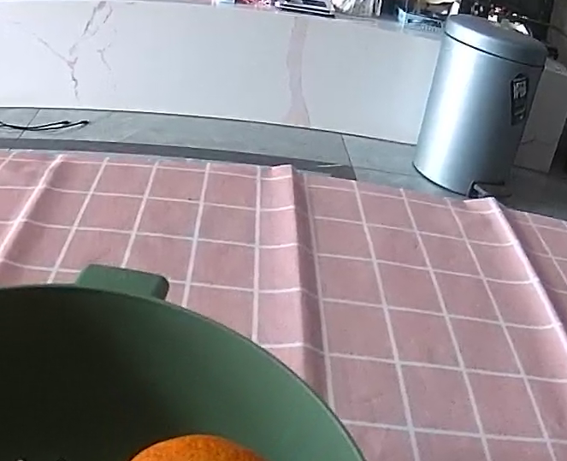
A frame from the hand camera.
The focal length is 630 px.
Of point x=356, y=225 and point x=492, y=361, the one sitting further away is point x=356, y=225.
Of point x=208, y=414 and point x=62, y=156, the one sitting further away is point x=62, y=156.
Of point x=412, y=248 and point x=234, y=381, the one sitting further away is point x=412, y=248.
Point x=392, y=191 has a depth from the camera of 49.5 centimeters.
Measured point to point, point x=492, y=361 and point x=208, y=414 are 19.3 centimeters apart.
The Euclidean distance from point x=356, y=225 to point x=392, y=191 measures 7.1 centimeters.
